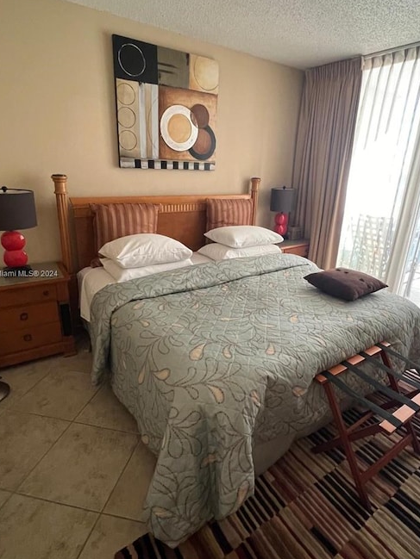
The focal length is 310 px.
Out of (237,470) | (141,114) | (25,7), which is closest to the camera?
(237,470)

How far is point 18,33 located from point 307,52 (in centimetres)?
238

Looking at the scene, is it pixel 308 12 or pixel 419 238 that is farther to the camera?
pixel 419 238

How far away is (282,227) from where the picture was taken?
3.57 metres

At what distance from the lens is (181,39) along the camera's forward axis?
2626 millimetres

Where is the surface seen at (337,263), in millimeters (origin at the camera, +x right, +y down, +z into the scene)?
(1446, -179, 3439)

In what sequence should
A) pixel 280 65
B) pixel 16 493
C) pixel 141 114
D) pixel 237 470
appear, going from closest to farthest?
pixel 237 470 < pixel 16 493 < pixel 141 114 < pixel 280 65

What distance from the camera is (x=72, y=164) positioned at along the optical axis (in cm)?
248

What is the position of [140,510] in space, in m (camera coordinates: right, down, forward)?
(-0.31, 1.02, 1.41)

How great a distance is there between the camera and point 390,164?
2.85 metres

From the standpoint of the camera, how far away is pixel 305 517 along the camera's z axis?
1.39 meters

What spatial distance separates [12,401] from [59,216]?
1317 mm

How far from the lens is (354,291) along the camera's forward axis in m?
1.94

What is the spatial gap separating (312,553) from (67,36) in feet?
11.0

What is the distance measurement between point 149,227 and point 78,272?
69 centimetres

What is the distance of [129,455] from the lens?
1.66 m

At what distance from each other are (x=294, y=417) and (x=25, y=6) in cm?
300

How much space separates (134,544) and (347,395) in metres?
1.26

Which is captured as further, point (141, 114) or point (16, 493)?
point (141, 114)

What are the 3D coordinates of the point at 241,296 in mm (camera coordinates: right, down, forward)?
(211, 109, 2001)

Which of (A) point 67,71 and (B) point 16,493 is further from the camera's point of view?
(A) point 67,71

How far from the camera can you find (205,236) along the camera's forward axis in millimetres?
3108

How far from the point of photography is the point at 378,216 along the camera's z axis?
3024mm
